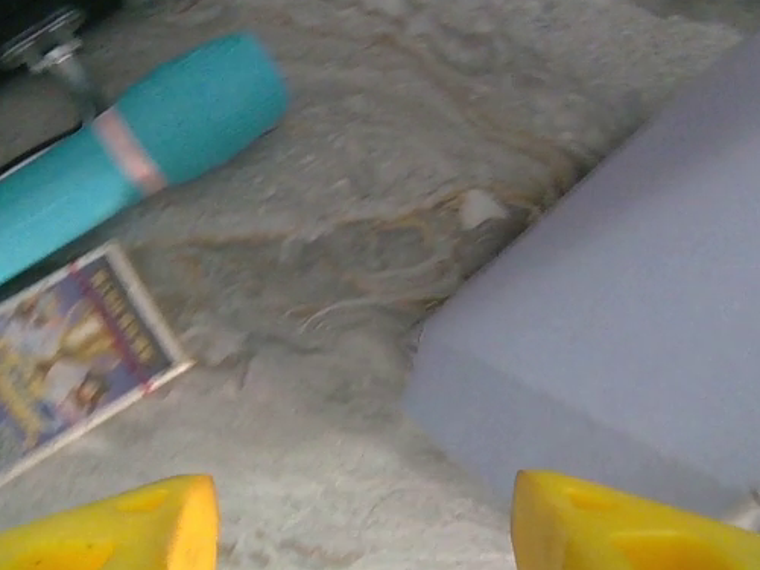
**Question:** Rotate this image 180 degrees: would the small printed card pack near (50,362) then appear higher than the teal tube near (88,169)?
**Answer:** yes

**Question:** To tow the teal tube near (88,169) further from the centre of the photo, which side of it should the rope be tied to, right or left?
**Answer:** left

**Question:** Is the teal tube near (88,169) lost if only the right half of the frame is kept?
**Answer:** yes

**Question:** Which side edge of the image is the small printed card pack near (50,362) close to, left or right?
**Answer:** left

